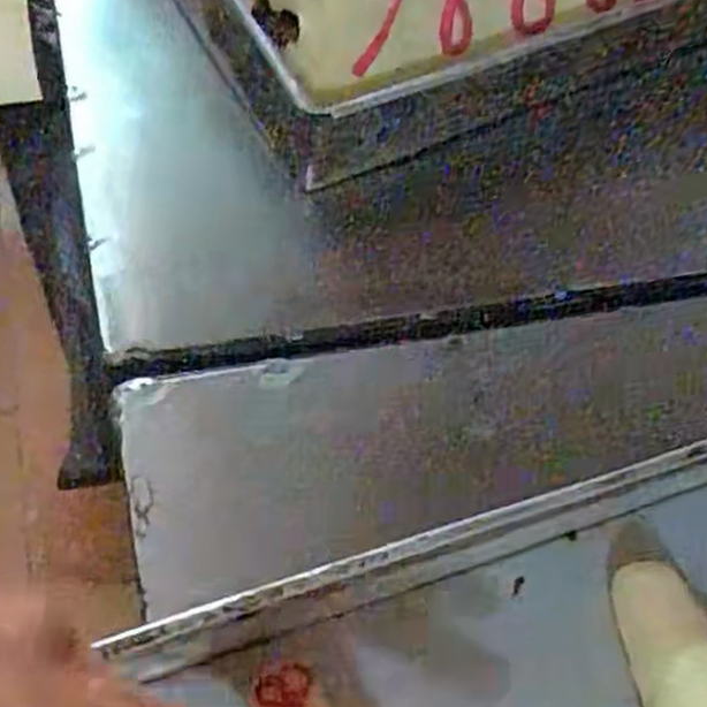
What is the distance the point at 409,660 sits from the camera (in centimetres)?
37.8

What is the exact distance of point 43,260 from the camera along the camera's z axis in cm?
107.4

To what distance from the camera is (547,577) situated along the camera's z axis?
1.318 ft

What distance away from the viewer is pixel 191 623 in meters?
0.304

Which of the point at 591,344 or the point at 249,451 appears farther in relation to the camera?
the point at 591,344

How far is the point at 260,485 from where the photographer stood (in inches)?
16.35

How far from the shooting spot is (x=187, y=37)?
1.701 feet

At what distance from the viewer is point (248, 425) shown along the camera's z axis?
421mm

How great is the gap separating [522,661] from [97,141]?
34.9cm

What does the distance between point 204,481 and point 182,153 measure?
0.192 metres

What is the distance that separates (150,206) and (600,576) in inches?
11.55

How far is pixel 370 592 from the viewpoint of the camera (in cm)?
38.9

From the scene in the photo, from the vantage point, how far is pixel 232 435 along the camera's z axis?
418mm

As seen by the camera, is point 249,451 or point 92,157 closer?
point 249,451

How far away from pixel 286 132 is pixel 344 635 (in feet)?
0.819

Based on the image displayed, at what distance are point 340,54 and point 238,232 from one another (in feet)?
0.362

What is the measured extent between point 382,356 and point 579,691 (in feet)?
0.566

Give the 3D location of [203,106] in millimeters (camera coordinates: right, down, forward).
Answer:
(-88, -142, 497)

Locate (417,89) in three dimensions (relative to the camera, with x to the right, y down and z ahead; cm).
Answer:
(3.0, -13.3, 44.8)

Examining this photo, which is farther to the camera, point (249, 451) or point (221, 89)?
point (221, 89)

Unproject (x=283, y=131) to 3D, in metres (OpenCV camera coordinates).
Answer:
(-0.038, -0.116, 0.457)
